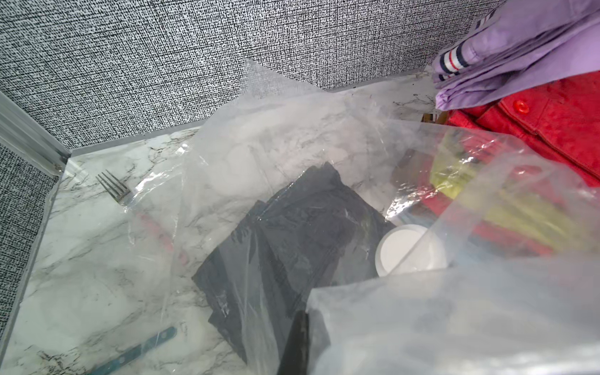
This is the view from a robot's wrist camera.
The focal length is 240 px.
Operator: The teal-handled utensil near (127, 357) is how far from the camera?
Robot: approximately 0.270 m
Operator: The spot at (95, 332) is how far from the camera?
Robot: approximately 0.285 m
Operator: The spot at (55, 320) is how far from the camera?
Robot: approximately 0.293 m
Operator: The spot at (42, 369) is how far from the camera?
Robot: approximately 0.268 m
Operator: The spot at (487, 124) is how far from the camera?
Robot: approximately 0.255 m
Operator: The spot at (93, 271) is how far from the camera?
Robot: approximately 0.322 m
